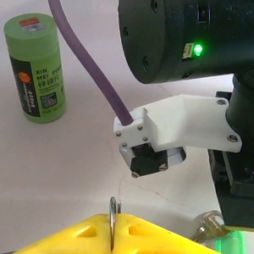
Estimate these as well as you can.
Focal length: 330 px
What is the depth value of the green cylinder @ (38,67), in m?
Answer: Around 0.316 metres
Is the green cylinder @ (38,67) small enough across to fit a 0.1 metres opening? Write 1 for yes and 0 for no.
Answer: 1
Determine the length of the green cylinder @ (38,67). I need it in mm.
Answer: Around 115 millimetres
